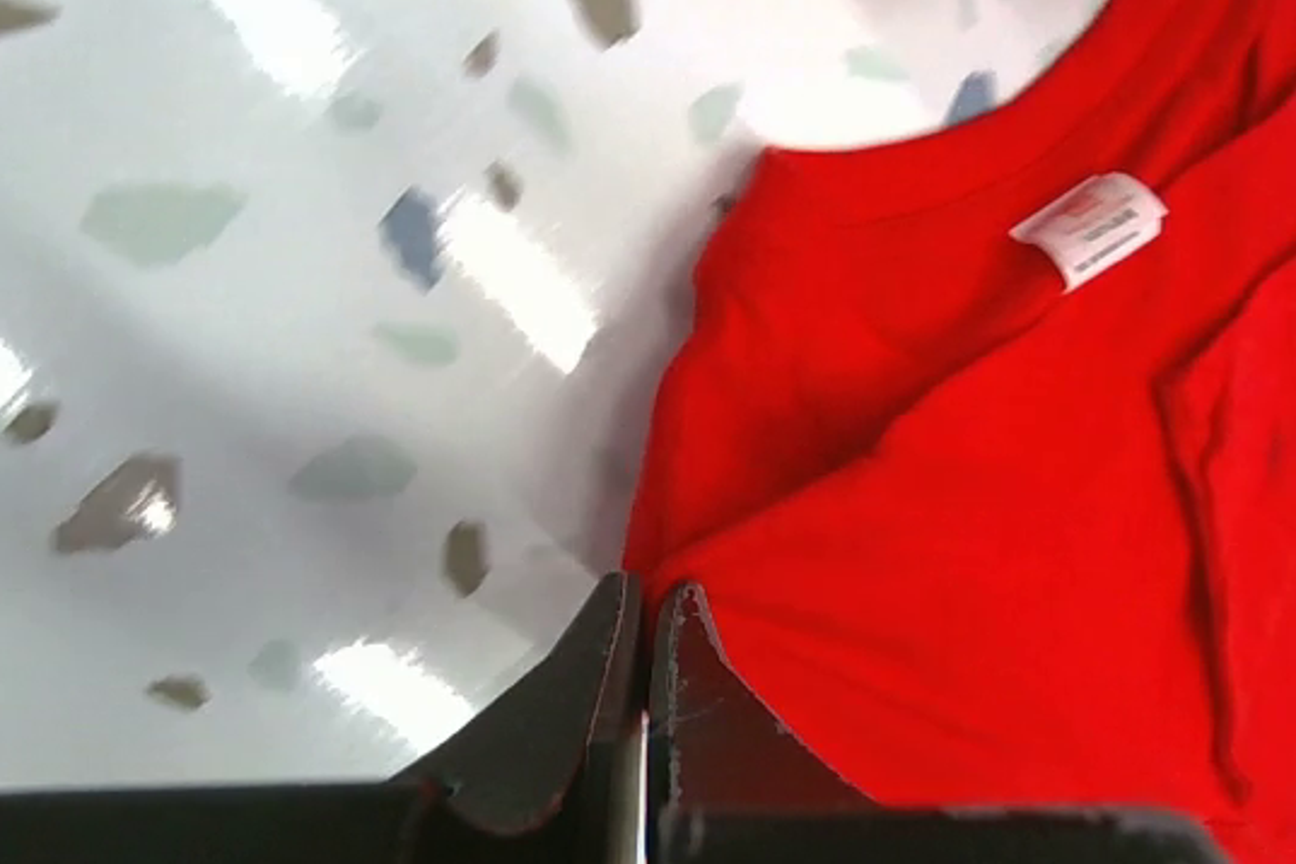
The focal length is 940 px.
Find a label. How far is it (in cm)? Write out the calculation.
Location: (1108, 216)
Endpoints: (1069, 191), (1116, 264)
Size in pixels = √((1116 - 1069)² + (264 - 191)²) = 87 px
True size ≈ 1.9 cm
Depth = focal length × true size / size in pixels = 940 × 1.9 / 87 = 20.5 cm
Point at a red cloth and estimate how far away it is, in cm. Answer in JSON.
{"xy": [1029, 541], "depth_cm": 22.5}
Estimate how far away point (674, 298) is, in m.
0.180
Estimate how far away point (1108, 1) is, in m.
0.212
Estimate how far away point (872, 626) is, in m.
0.208
